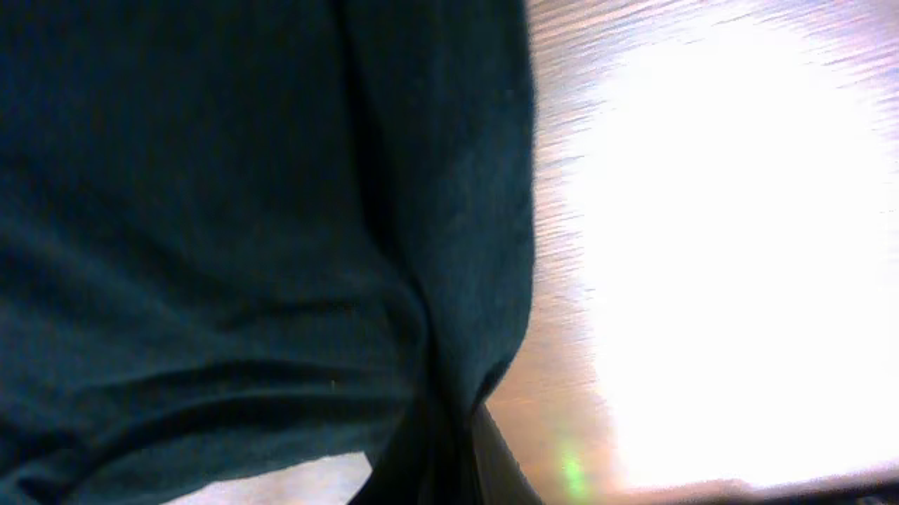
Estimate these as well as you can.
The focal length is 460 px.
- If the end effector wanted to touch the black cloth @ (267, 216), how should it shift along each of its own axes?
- left: 4.7 centimetres, then up: 2.9 centimetres, then forward: 4.1 centimetres
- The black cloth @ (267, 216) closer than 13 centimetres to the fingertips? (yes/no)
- yes
